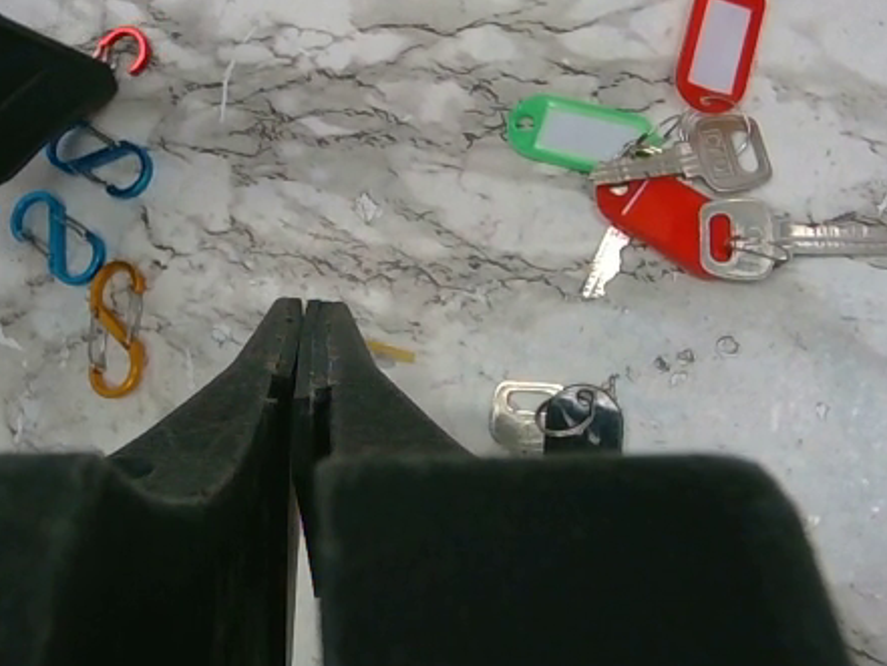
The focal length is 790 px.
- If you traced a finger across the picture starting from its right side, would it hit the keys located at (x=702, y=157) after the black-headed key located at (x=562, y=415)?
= no
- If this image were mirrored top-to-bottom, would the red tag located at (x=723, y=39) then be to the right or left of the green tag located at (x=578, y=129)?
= right
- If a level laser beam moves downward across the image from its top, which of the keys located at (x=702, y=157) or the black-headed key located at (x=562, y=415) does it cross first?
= the keys
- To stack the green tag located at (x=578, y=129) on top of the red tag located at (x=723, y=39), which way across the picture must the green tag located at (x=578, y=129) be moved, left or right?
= right
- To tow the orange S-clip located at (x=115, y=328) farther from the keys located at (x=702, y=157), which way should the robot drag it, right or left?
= left
